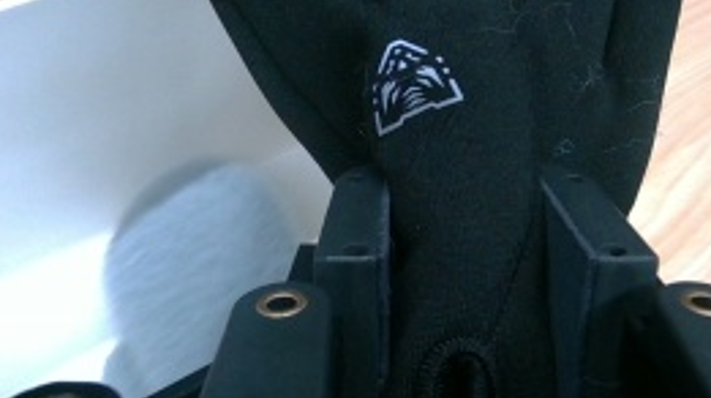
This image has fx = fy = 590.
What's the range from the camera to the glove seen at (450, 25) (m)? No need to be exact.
Approximately 0.11 m.

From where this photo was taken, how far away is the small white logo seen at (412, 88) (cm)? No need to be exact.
It's about 10 cm away.

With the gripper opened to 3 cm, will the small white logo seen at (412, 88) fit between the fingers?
Yes.

